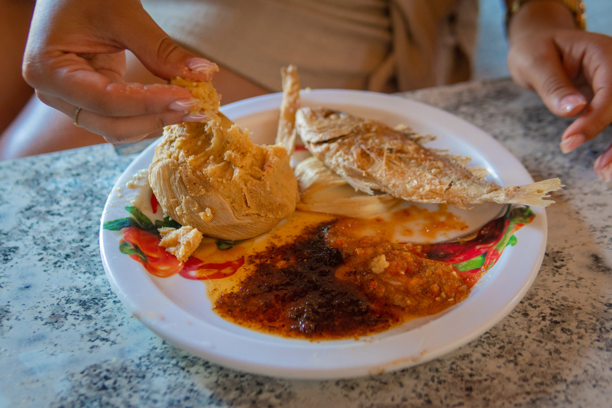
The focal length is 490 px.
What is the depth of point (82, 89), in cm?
24.2
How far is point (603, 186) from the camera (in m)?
0.362
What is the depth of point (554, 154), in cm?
39.5
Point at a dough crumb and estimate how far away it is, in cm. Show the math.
Pixel: (202, 97)
Edges: (179, 76), (219, 119)
Apparent size = √((219 − 179)² + (119 − 76)²) = 59 px
Real size ≈ 3.2 cm
Depth = focal length × real size ÷ apparent size = 490 × 3.2 ÷ 59 = 26.6 cm
